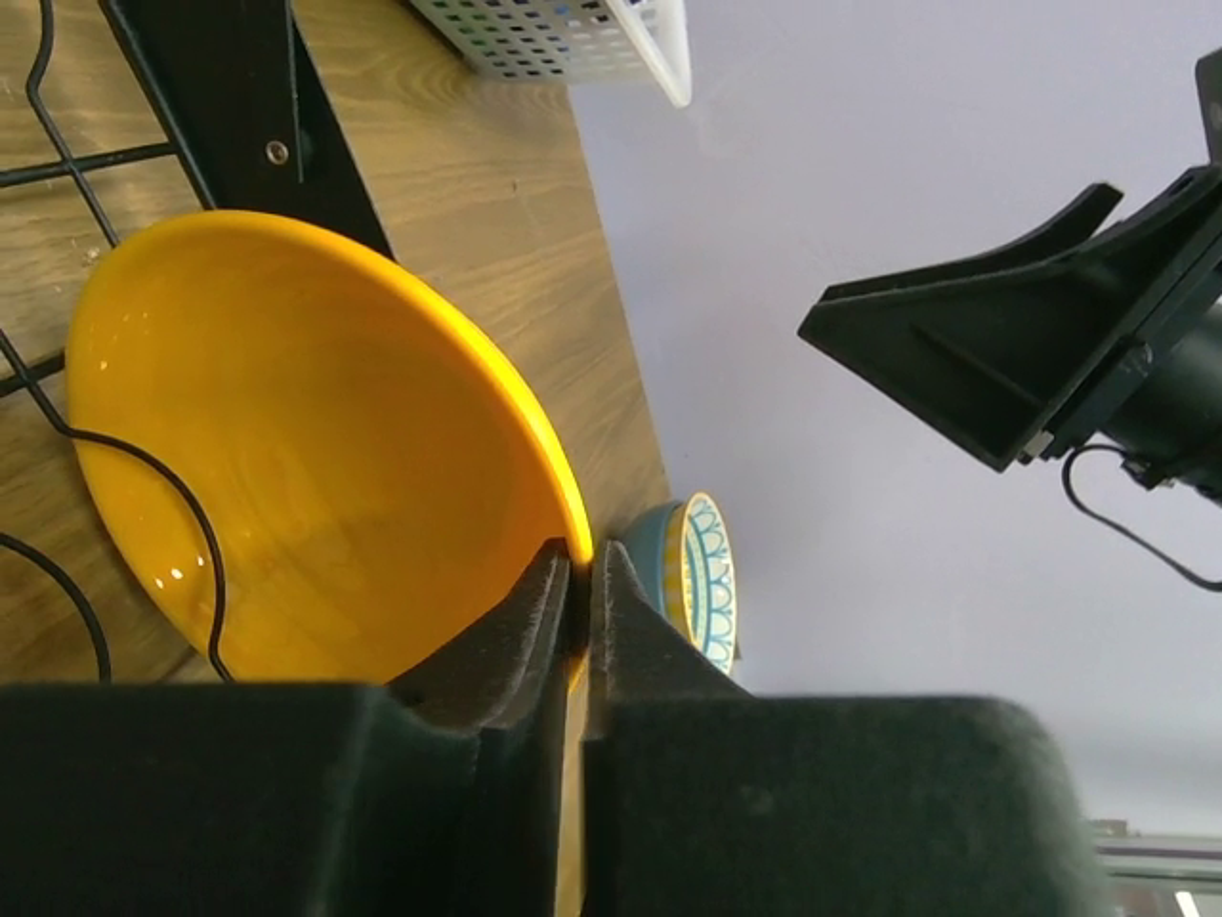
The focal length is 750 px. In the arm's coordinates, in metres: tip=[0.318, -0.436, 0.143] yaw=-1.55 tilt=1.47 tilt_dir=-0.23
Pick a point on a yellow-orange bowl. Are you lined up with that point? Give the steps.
Yellow-orange bowl: pixel (379, 476)
Where the gripper would land if lowered straight down: (219, 610)
Offset right in the image ≈ -0.004 m
Offset up in the image ≈ 0.025 m
Image right, in the arm's axes = (cos(yaw), sin(yaw)) = (cos(-1.55), sin(-1.55)) = (0.021, -1.000)
Image up, in the arm's axes = (-sin(yaw), cos(yaw)) = (1.000, 0.021)
Move = offset right × image right + offset up × image up = -0.004 × (0.021, -1.000) + 0.025 × (1.000, 0.021) = (0.025, 0.005) m
Goal = tip + move = (0.318, -0.436) + (0.025, 0.005) = (0.343, -0.431) m
Distance to move = √(0.025² + 0.005²) = 0.025 m
Lined up (within 0.02 m)? 0.025 ≥ 0.02, so no
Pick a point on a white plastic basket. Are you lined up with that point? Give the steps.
White plastic basket: pixel (516, 39)
Where the gripper would land if lowered straight down: (219, 610)
Offset right in the image ≈ 0.069 m
Offset up in the image ≈ 0.287 m
Image right, in the arm's axes = (cos(yaw), sin(yaw)) = (cos(-1.55), sin(-1.55)) = (0.021, -1.000)
Image up, in the arm's axes = (-sin(yaw), cos(yaw)) = (1.000, 0.021)
Move = offset right × image right + offset up × image up = 0.069 × (0.021, -1.000) + 0.287 × (1.000, 0.021) = (0.288, -0.063) m
Goal = tip + move = (0.318, -0.436) + (0.288, -0.063) = (0.606, -0.499) m
Distance to move = √(0.288² + (-0.063)²) = 0.295 m
Lined up (within 0.02 m)? 0.295 ≥ 0.02, so no
